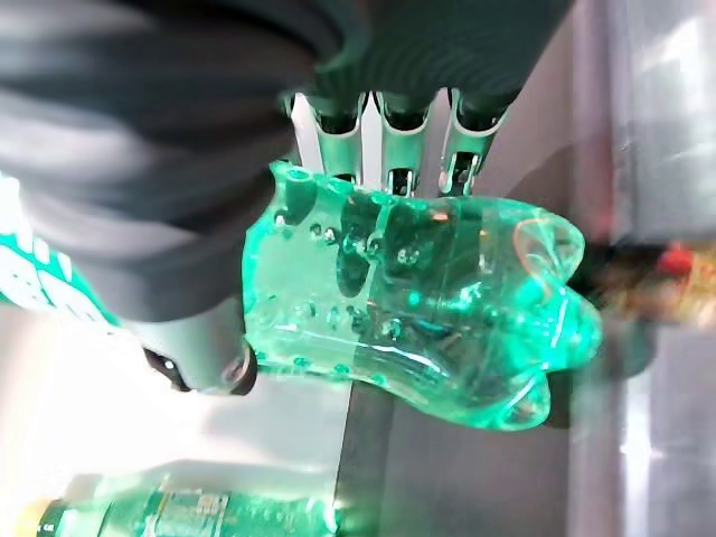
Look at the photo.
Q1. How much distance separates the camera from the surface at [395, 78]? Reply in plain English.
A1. Roughly 7.3 cm from the viewpoint.

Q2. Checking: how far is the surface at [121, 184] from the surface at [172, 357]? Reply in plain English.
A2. Roughly 4.7 cm.

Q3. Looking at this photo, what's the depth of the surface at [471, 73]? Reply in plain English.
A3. 7.3 cm.

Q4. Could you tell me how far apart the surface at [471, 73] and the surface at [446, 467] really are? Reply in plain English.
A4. My estimate is 16.8 cm.

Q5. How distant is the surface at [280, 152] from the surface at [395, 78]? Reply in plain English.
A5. ~3.4 cm

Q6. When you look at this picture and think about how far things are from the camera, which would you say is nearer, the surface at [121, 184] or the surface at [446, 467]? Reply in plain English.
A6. Going with the surface at [121, 184].

